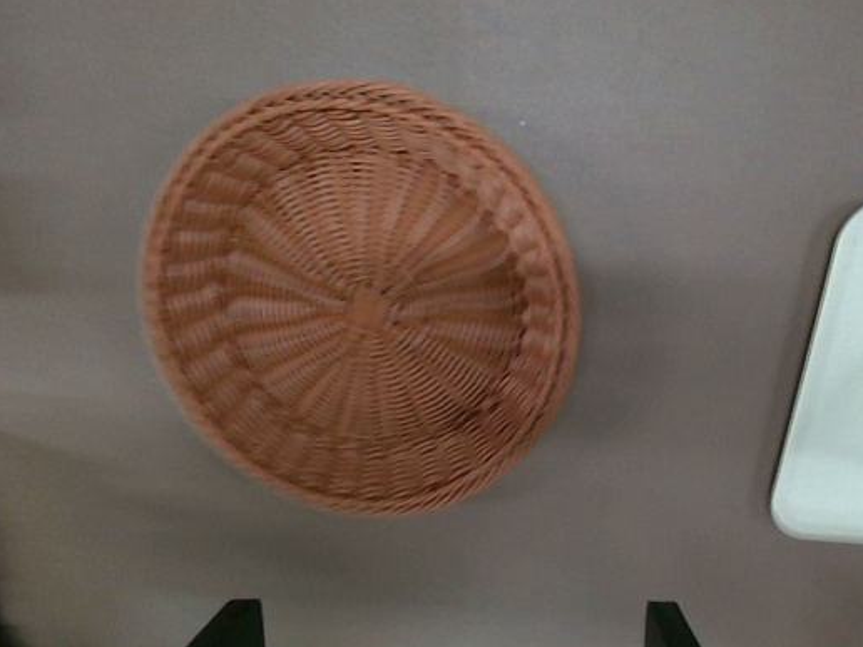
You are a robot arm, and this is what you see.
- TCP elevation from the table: 34.1cm
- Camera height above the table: 47.5cm
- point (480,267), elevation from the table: 1.5cm
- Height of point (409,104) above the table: 5.8cm
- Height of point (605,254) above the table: 0.0cm
